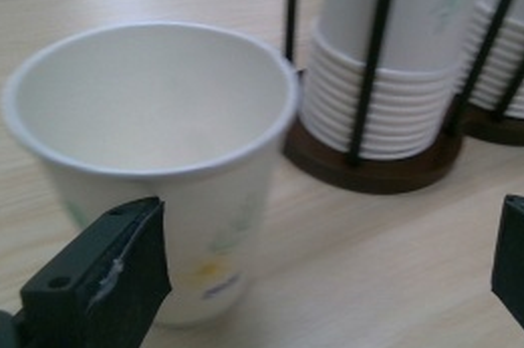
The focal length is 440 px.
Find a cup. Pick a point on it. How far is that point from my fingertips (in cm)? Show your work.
Where the fingertips would meet: at (325, 222), depth ~ 11.4 cm
Cup: at (154, 153), depth ~ 15.7 cm
Forward = object depth - fingertip depth = 15.7 - 11.4 = 4.3 cm
Right of the fingertips ~ -5.8 cm
Down from the fingertips ~ -2.2 cm
Distance = sqrt(forward**2 + right**2 + down**2) = sqrt(4.3**2 + (-5.8)**2 + (-2.2)**2) = 7.5 cm
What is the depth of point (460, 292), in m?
0.174
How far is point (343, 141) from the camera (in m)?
0.208
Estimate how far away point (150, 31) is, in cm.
14.0
